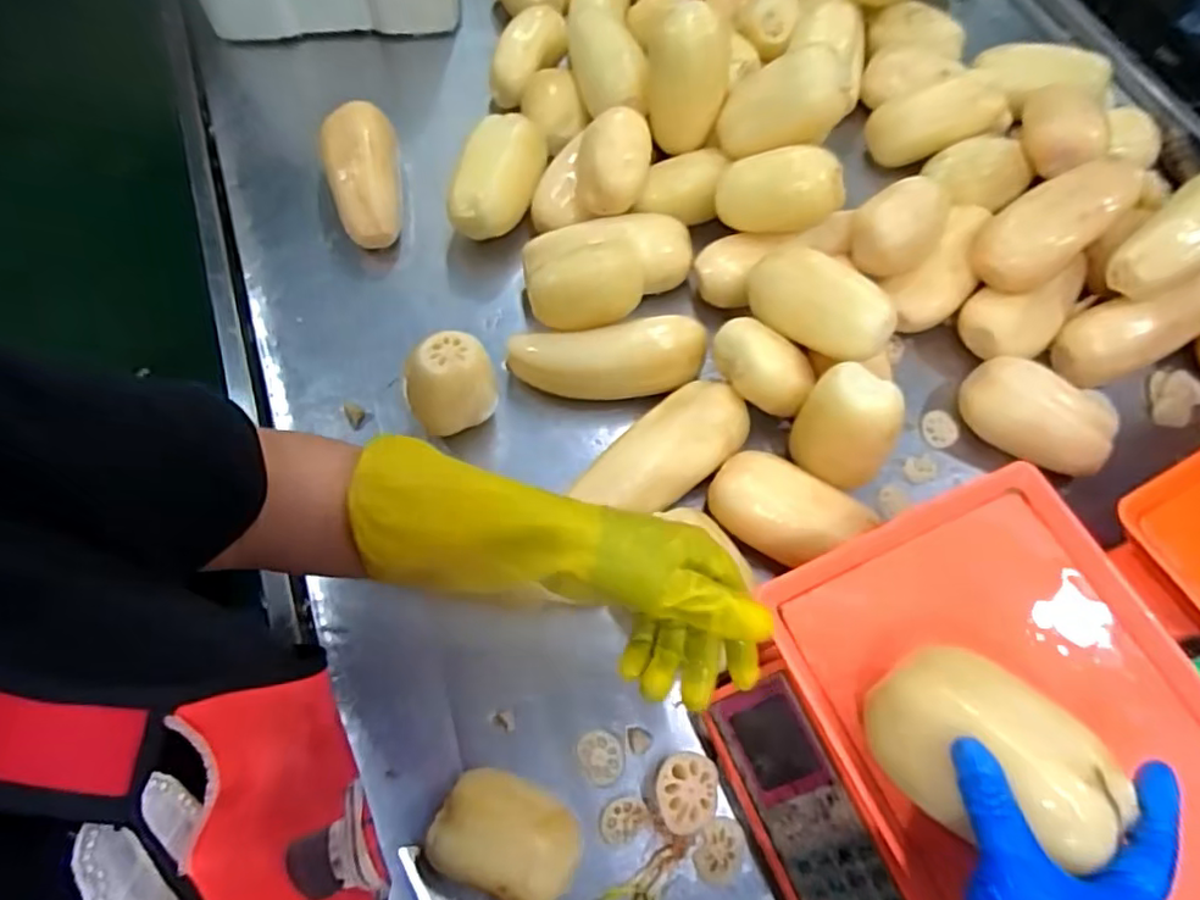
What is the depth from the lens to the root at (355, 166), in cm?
71.4
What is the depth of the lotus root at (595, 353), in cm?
63.4
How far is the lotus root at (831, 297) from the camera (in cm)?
61.6
